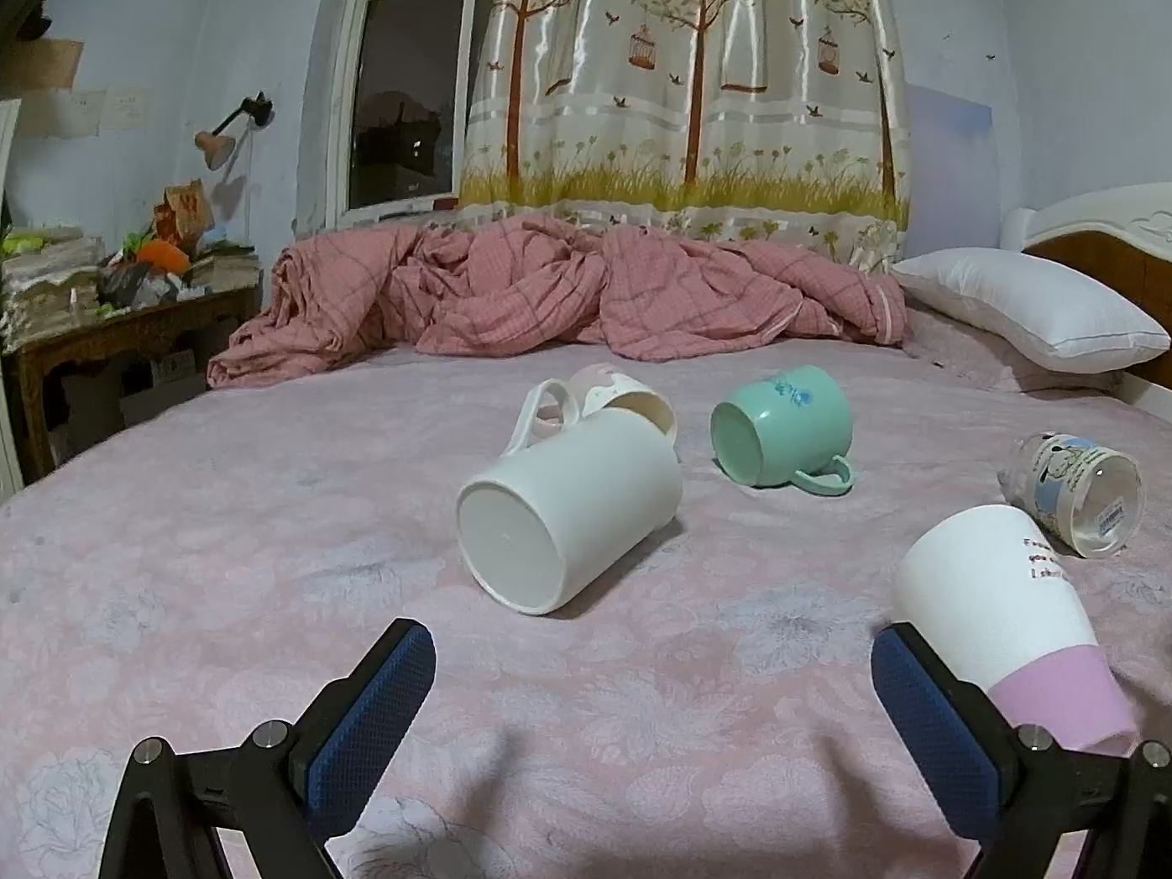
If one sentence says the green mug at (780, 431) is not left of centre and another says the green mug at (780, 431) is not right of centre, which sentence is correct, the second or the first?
The first
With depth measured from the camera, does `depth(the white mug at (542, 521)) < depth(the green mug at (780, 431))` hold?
Yes
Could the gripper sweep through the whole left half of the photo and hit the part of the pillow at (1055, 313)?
No
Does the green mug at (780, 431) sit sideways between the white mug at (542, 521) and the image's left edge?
No
